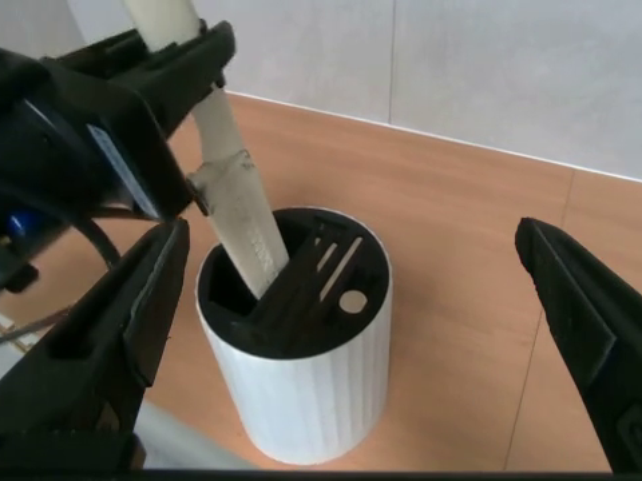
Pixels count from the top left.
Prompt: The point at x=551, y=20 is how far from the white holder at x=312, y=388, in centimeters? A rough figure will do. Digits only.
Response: 59

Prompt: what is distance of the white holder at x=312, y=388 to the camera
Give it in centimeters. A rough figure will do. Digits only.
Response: 31

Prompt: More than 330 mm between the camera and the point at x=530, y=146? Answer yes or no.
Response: yes

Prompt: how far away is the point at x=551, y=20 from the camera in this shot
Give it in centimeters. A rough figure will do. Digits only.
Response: 59

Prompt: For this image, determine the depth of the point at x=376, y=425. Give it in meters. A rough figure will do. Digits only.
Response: 0.45

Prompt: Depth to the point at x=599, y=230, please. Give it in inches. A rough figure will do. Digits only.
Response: 24

